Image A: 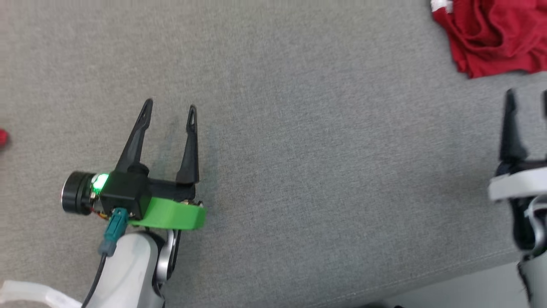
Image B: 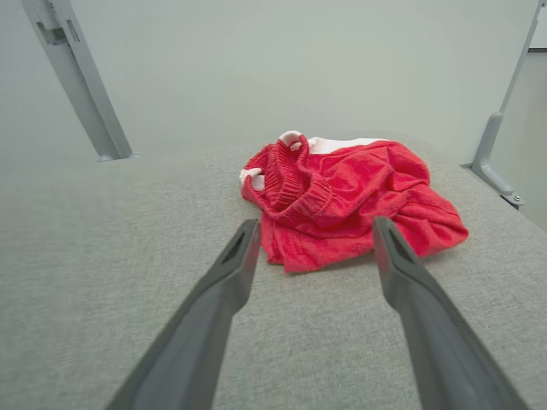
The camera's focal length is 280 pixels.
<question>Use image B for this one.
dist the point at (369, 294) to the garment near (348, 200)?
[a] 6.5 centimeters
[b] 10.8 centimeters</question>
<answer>a</answer>
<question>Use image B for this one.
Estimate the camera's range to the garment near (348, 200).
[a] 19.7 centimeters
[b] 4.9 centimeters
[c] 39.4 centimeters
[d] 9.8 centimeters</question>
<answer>a</answer>
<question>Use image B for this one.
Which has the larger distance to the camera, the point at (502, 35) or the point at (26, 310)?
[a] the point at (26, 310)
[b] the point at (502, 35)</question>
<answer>b</answer>
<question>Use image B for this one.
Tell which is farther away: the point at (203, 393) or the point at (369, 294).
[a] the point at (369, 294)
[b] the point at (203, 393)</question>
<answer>a</answer>
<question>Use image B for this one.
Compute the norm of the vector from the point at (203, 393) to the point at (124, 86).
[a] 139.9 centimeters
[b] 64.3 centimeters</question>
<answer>b</answer>
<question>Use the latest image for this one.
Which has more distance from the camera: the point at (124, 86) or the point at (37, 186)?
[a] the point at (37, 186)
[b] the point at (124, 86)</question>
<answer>b</answer>
